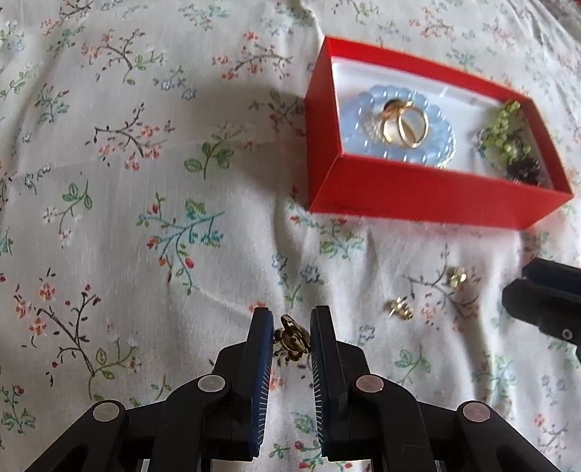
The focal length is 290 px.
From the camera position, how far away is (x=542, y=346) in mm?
209

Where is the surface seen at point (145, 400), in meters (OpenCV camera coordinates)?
(-0.077, 0.087, 0.150)

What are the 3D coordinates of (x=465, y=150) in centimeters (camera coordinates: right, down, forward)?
(12.4, -6.0, 21.0)

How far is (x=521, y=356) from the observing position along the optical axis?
20.6 cm

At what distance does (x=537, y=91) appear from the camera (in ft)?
0.999

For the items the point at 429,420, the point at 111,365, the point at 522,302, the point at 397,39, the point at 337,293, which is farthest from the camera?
the point at 397,39

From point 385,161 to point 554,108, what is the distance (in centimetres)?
34.0

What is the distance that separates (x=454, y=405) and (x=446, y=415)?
0.482 ft

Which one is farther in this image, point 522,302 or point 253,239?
point 253,239

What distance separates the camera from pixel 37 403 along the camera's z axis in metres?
0.134

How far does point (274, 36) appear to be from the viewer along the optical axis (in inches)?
9.87

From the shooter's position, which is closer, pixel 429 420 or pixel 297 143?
pixel 429 420

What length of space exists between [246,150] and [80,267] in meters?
0.128

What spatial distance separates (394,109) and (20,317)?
0.873ft

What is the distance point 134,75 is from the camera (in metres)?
0.216

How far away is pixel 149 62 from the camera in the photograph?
22.2cm

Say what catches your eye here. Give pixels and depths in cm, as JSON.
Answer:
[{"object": "small gold earring", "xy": [290, 343], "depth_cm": 13.5}, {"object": "flowered bedsheet", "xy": [109, 189], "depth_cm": 18.6}]

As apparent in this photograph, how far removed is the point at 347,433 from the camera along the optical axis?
6.5 cm
